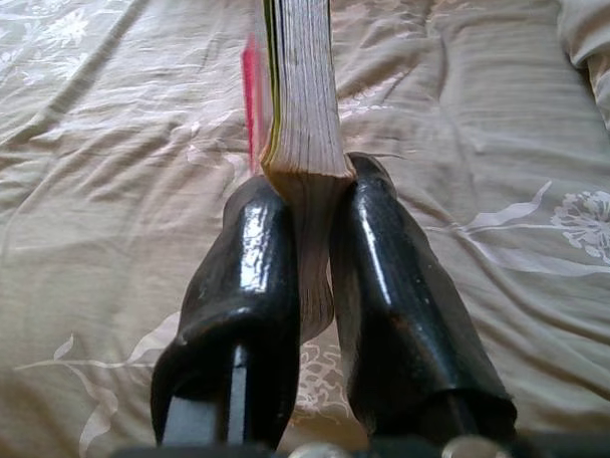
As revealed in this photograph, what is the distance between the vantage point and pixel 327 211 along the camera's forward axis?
7.6cm

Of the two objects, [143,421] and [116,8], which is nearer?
[143,421]

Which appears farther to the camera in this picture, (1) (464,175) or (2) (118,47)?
(2) (118,47)

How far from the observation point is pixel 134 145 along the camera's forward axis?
415mm

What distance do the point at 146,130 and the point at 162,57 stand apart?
0.444 feet

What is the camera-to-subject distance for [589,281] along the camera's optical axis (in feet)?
0.876

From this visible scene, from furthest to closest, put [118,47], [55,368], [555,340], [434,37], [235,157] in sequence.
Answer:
[118,47] → [434,37] → [235,157] → [55,368] → [555,340]

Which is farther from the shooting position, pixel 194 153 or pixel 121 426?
pixel 194 153

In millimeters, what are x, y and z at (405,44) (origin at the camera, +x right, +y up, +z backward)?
(113, 208, -447)

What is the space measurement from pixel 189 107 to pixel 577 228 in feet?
1.246

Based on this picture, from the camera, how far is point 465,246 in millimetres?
300

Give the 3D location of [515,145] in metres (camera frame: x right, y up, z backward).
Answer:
(0.180, 0.072, -0.342)

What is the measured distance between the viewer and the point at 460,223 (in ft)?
1.019

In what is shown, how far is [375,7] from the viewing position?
19.42 inches

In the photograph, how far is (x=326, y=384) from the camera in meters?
0.265

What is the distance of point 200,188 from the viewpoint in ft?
1.221

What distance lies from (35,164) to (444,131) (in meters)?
0.423

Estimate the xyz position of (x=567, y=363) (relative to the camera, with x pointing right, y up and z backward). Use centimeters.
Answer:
(15.9, -8.1, -24.5)

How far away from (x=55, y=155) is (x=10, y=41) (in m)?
0.296

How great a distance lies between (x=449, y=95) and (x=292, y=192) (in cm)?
37.4

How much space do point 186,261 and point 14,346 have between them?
149 mm

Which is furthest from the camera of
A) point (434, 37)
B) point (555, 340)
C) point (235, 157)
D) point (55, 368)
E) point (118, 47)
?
point (118, 47)

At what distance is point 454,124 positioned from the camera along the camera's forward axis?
37.0cm
